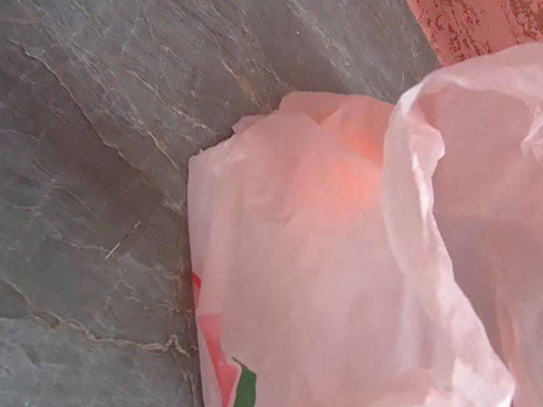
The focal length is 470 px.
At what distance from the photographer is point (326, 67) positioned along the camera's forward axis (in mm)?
392

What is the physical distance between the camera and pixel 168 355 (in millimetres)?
240

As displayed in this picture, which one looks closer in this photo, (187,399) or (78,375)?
(78,375)

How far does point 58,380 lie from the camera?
20.6 centimetres

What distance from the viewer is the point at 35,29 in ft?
0.78

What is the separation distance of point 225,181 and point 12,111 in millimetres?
100

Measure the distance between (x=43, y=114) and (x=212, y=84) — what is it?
0.343 ft

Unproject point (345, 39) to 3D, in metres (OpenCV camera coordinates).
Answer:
(0.069, -0.138, 0.422)

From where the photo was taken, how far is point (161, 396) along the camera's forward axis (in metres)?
0.23

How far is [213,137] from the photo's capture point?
0.29 metres

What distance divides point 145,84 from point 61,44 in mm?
44

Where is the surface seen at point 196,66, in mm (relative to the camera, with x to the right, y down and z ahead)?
(-44, -79, 298)

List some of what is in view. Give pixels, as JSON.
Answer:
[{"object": "pink film", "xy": [346, 301]}]

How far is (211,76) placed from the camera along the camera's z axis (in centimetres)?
30.3

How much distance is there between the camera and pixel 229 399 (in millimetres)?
230

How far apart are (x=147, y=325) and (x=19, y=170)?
0.283 feet

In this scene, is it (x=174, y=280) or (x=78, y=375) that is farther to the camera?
(x=174, y=280)
